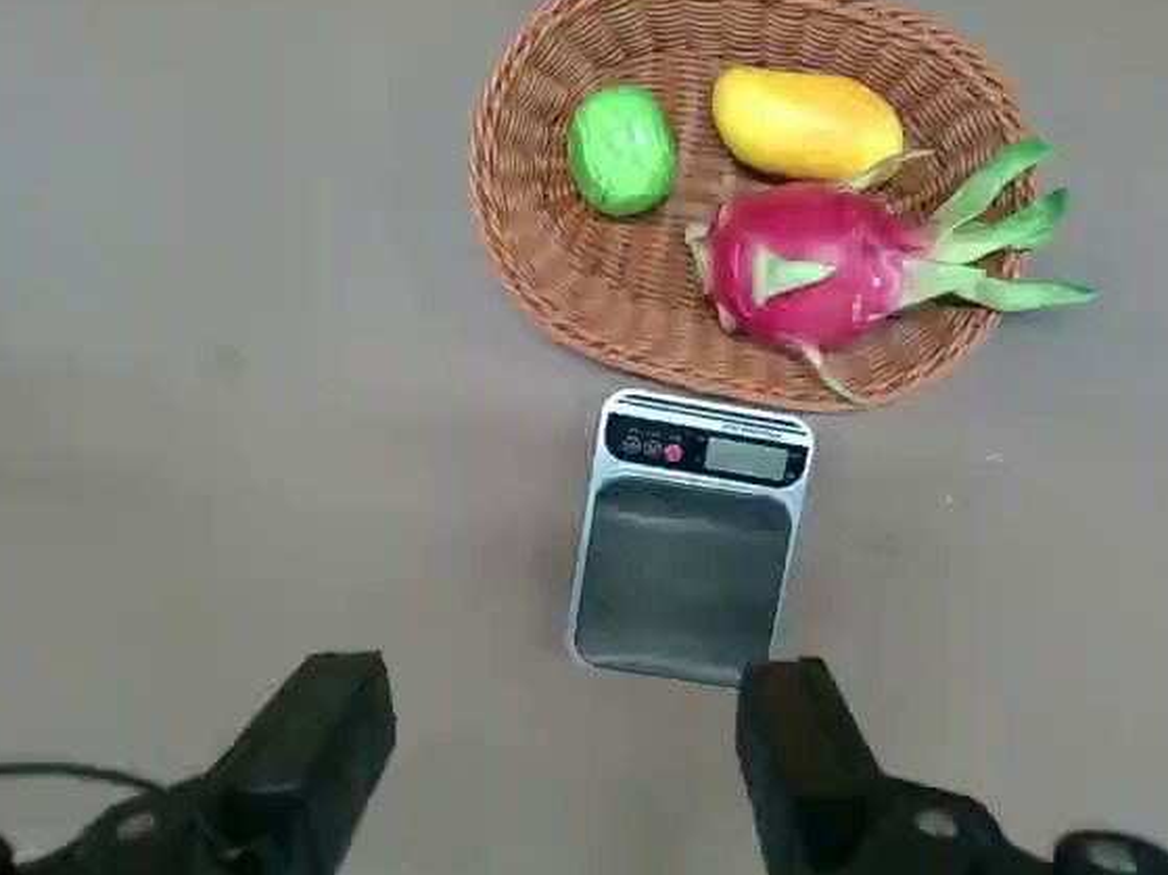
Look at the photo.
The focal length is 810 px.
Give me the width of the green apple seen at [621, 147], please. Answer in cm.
7 centimeters
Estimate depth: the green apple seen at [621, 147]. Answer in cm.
47 centimeters
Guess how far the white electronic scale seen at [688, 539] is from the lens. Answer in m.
0.57 meters
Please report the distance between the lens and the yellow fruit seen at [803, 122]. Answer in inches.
19 inches
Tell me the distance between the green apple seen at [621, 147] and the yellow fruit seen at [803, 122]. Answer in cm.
11 centimeters
